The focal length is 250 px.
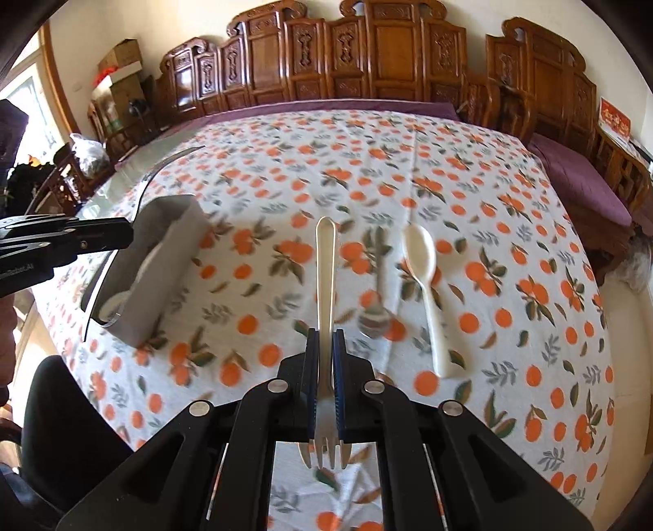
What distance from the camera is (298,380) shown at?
0.09 m

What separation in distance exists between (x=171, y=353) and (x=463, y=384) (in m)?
0.28

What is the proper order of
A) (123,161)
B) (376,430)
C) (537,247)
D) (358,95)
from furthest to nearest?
1. (123,161)
2. (358,95)
3. (537,247)
4. (376,430)

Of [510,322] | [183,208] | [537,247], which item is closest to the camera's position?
[510,322]

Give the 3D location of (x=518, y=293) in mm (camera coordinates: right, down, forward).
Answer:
(208, 19, 211)

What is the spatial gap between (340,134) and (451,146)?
0.23 m

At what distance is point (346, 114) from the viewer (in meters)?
0.56

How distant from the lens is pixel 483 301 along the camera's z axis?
21.4 centimetres

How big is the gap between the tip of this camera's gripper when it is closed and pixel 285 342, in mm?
98

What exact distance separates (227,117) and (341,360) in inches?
58.55

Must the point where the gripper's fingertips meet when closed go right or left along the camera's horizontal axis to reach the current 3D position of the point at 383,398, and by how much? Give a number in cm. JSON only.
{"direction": "right", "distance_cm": 1.8}

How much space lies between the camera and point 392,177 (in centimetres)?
35.2

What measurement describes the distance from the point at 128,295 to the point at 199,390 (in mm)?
123

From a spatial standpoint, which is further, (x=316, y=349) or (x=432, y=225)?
(x=432, y=225)

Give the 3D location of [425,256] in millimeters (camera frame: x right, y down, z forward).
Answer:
(102, -19, 243)

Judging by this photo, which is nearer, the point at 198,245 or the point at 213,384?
the point at 213,384

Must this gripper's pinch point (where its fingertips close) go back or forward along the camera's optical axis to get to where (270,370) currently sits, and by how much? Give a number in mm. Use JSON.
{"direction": "forward", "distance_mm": 74}

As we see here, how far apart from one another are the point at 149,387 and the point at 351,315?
0.23m

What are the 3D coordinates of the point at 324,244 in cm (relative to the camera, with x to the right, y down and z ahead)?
(0.0, -1.9, 15.3)

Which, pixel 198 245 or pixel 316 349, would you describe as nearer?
pixel 316 349

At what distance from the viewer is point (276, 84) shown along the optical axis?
1101 millimetres

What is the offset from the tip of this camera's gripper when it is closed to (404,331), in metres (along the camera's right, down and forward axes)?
(0.069, 0.012, 0.081)

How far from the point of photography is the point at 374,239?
27.9 centimetres

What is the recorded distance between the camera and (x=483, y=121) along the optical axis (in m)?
0.55

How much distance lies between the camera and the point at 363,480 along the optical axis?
13.9 centimetres

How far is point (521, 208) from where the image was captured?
28.7 cm
